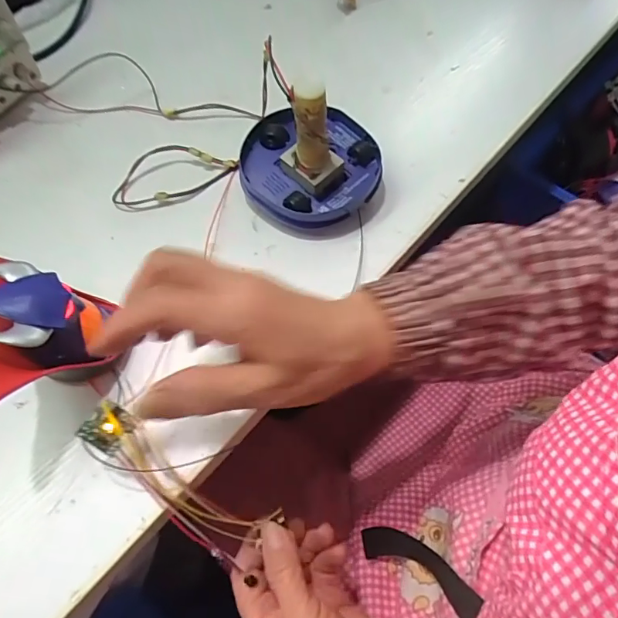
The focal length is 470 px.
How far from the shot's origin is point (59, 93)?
1.443 ft

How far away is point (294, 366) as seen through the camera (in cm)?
22.0

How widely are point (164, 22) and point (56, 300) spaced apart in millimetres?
486

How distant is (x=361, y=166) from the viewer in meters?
0.377

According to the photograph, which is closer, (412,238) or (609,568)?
(609,568)

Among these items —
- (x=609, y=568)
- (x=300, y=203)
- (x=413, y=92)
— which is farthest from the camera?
(x=413, y=92)

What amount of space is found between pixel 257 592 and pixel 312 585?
0.043 m

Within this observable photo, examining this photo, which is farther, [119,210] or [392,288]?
[119,210]

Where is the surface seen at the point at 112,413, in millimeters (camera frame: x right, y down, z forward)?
(-112, 59, 267)

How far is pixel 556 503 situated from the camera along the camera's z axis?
20.6 cm

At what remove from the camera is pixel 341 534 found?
39.9 centimetres

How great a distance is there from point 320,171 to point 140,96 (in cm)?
22.3

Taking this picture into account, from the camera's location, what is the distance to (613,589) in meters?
0.175

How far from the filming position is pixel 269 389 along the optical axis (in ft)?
0.721

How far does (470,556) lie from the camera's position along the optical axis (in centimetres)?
31.8

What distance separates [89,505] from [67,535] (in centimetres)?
1.8

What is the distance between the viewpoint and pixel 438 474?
1.412ft

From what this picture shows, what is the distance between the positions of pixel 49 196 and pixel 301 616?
0.363 metres

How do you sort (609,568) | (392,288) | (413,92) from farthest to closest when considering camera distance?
(413,92), (392,288), (609,568)

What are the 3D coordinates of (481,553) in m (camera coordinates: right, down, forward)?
(0.113, 0.160, 0.307)

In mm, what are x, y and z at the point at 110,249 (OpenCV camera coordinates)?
(-156, -47, 370)

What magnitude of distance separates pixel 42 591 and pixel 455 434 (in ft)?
1.133

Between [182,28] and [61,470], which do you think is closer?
[61,470]
